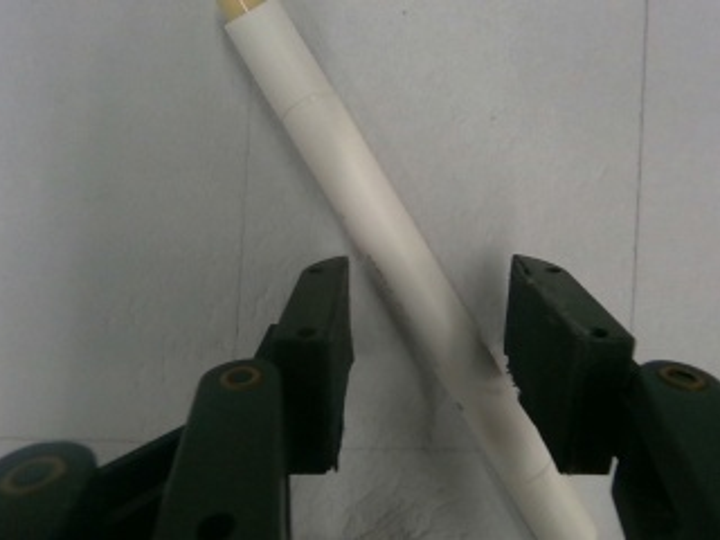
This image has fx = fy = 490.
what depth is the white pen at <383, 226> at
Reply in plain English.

The white pen at <383, 226> sits 100 mm from the camera.

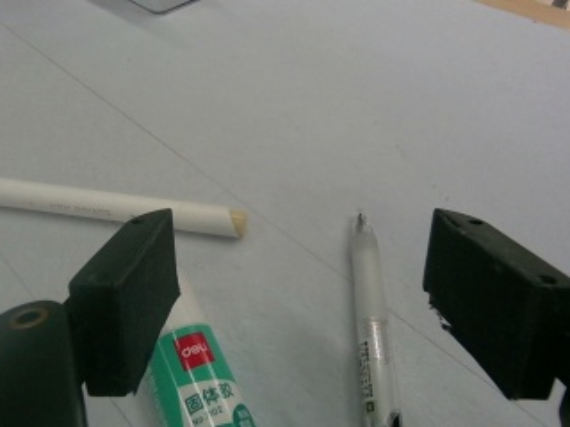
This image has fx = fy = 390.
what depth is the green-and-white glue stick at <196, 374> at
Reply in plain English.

The green-and-white glue stick at <196, 374> sits 110 mm from the camera.

